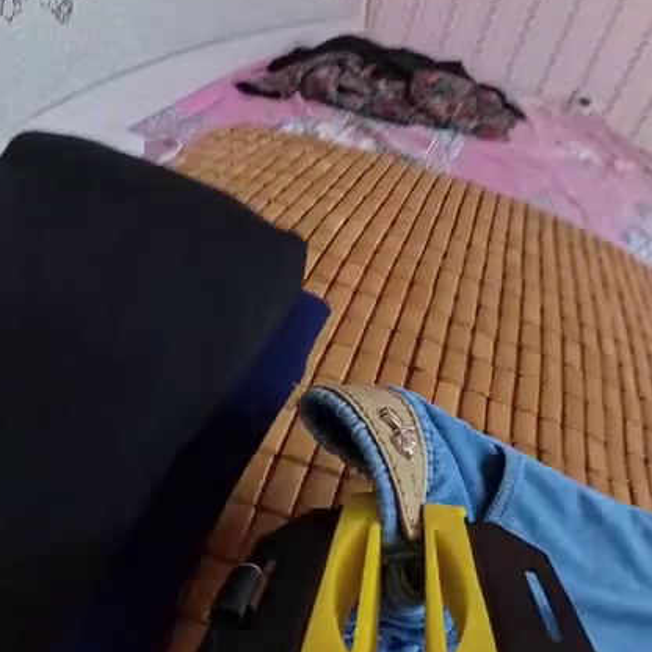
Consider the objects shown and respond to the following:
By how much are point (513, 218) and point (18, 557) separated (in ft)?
2.19

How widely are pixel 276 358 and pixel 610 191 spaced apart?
96.4cm

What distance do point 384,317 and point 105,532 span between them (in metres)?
0.32

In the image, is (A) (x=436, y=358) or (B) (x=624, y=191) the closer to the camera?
(A) (x=436, y=358)

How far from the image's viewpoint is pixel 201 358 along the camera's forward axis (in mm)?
168

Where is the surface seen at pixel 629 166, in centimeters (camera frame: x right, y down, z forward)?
(81.8, -53.5, 109.7)

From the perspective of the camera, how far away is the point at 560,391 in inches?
14.68

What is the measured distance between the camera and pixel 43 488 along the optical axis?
127mm

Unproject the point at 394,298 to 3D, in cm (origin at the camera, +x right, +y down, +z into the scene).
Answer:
(6.5, -2.8, 43.4)

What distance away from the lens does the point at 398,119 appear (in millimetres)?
854

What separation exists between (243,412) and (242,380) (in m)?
0.02

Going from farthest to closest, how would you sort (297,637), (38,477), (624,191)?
(624,191)
(38,477)
(297,637)

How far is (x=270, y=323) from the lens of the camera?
0.19 meters

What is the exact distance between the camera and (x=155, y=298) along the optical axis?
0.17 metres

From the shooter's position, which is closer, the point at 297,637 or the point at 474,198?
the point at 297,637

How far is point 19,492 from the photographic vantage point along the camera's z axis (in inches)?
4.83

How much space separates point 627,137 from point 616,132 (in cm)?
5.8

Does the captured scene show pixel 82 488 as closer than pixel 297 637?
No

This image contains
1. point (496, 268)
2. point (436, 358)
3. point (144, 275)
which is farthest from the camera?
point (496, 268)

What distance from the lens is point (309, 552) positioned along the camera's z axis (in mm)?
89

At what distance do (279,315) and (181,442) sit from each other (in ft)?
0.22

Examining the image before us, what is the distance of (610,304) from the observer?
505 mm

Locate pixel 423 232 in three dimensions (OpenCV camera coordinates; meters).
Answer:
(0.113, -0.116, 0.538)
